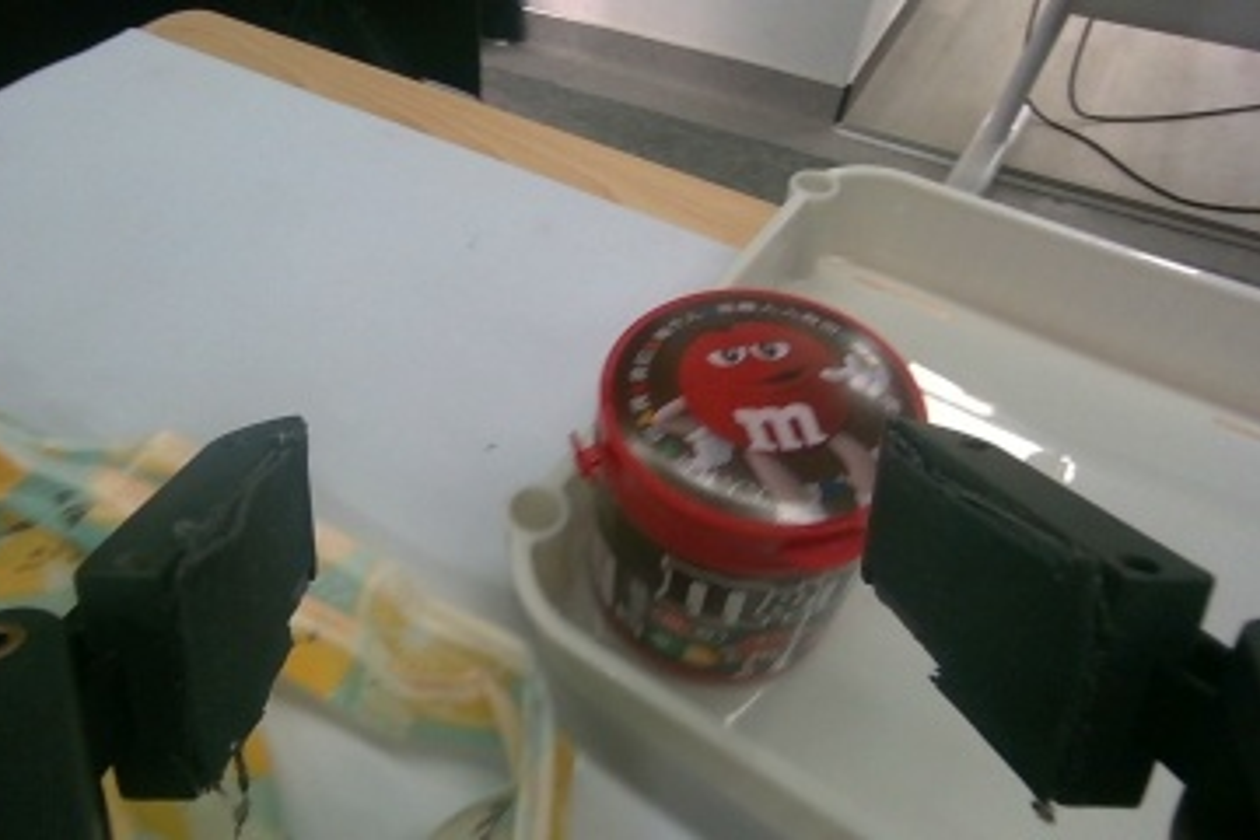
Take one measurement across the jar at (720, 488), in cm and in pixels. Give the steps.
Actual span ≈ 9.1 cm
Edges: (644, 657), (804, 303)
Span in pixels = √((804 - 644)² + (657 - 303)²) = 388 px
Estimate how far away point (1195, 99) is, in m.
1.537
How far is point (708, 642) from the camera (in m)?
0.170
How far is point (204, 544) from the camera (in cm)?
6.9
